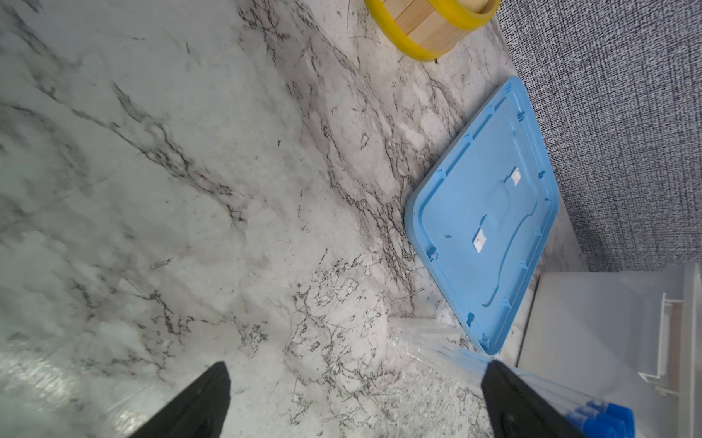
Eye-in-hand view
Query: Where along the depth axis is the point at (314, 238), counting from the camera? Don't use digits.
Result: Twenty-two centimetres.
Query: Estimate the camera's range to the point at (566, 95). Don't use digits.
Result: Forty-six centimetres.
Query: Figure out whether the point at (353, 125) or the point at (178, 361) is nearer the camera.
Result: The point at (178, 361).
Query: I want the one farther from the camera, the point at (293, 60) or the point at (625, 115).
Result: The point at (625, 115).
